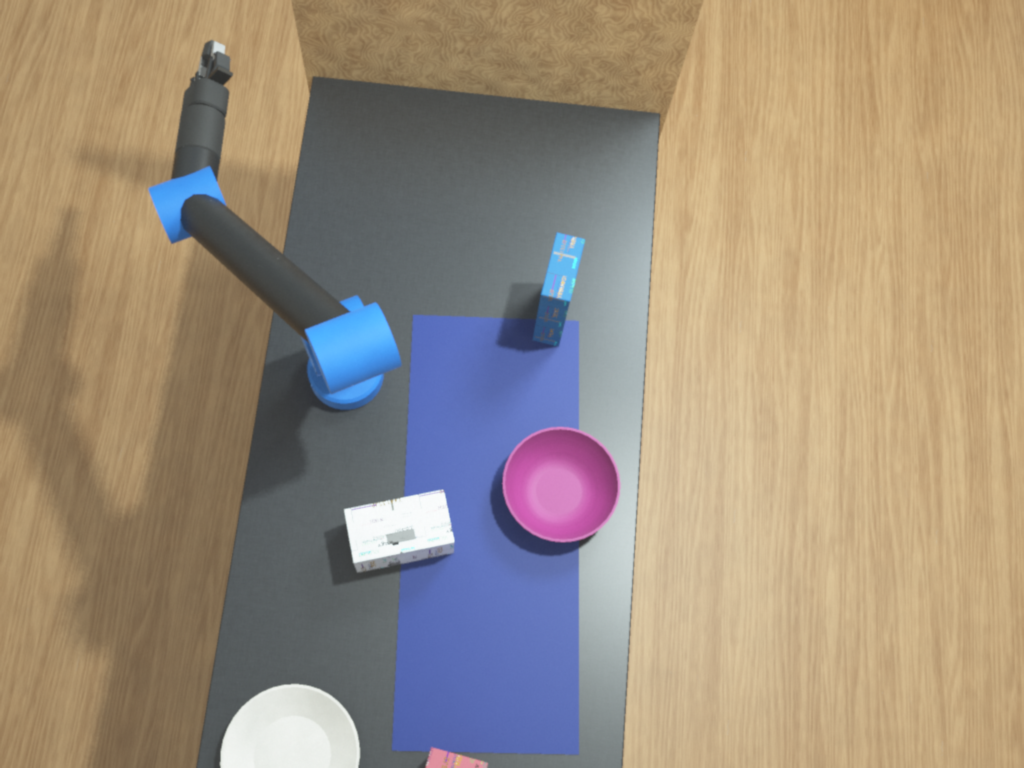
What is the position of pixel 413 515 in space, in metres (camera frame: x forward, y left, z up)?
(1.499, 0.123, -0.164)

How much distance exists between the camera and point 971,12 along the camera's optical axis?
2.661 meters

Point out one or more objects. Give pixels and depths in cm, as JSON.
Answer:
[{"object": "bowl", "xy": [561, 484], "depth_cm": 159.1}]

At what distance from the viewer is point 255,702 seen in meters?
1.466

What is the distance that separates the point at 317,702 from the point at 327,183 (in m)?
0.721

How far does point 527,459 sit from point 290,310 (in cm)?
40.3

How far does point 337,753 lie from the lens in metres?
1.464

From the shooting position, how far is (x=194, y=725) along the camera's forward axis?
82.35 inches

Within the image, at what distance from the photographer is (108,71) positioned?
2.503m

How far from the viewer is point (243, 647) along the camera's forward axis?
4.945ft

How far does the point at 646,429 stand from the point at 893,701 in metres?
0.661

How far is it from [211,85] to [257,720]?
2.686 feet

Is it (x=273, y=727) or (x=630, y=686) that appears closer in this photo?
(x=273, y=727)

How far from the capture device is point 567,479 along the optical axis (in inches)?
62.73

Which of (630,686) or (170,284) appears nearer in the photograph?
(630,686)

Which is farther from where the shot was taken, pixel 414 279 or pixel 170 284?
pixel 170 284

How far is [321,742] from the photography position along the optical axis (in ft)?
4.827

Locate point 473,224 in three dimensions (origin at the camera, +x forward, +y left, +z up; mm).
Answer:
(1713, 55, 227)
